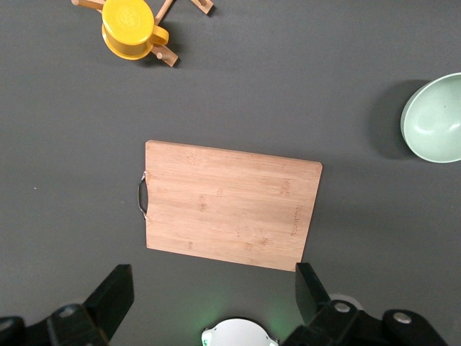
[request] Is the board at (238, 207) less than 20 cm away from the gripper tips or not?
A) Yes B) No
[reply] B
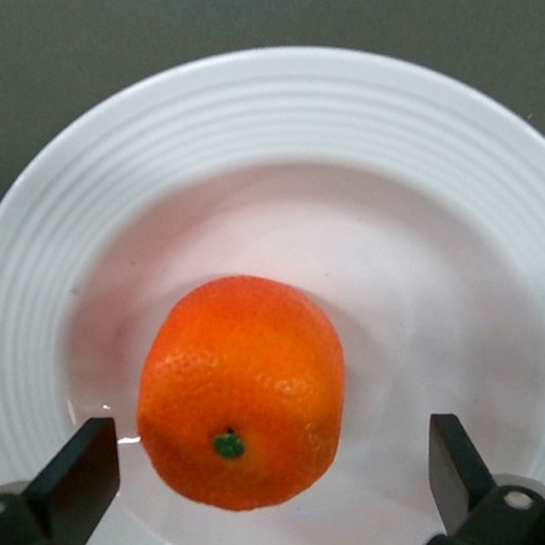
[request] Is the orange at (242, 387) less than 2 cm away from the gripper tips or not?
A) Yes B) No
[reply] B
